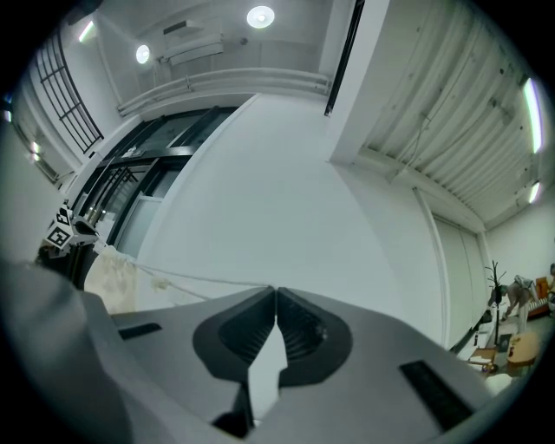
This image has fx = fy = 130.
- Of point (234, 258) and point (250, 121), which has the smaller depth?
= point (234, 258)
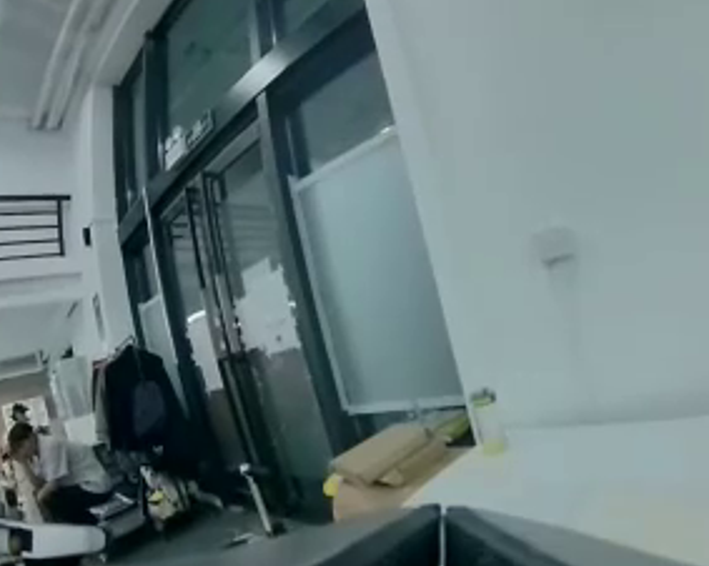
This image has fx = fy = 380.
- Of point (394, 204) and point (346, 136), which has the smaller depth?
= point (394, 204)
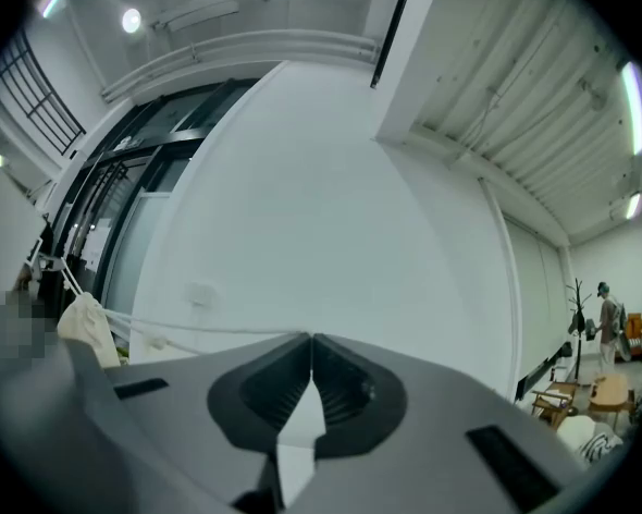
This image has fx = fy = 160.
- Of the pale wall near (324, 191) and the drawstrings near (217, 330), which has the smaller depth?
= drawstrings
